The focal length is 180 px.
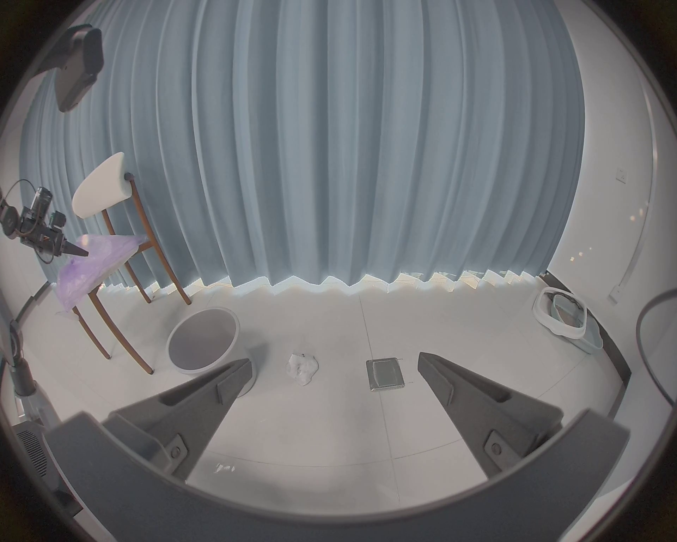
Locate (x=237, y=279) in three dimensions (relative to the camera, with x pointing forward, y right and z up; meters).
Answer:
(0.882, -0.519, -0.036)

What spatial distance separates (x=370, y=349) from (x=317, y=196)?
62.6cm

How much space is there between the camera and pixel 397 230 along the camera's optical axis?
777mm

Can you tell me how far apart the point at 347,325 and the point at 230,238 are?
2.162 feet

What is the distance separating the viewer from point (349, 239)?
78.2 centimetres

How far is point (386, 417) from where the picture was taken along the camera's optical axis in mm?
447

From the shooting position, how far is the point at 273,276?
89.1 cm

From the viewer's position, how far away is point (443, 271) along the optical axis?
91.6cm

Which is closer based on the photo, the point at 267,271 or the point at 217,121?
the point at 217,121

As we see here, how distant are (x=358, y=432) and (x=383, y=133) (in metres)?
1.006

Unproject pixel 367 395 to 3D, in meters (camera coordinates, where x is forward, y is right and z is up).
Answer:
(0.511, 0.099, -0.390)

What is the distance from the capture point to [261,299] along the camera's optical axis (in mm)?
874

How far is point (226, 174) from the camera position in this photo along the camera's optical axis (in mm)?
631

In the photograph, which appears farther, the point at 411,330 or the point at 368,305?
the point at 368,305

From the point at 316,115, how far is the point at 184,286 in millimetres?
1075

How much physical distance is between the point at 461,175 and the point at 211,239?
1207 millimetres

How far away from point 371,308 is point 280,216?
59.0cm

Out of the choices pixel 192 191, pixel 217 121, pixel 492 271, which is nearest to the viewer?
pixel 217 121

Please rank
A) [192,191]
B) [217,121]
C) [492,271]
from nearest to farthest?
[217,121], [192,191], [492,271]

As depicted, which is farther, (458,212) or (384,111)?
(458,212)

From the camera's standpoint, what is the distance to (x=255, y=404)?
0.471 meters

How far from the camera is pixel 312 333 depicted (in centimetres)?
71.3

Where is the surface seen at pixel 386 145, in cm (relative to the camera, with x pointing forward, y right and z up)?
(60.3, 19.1, 49.3)
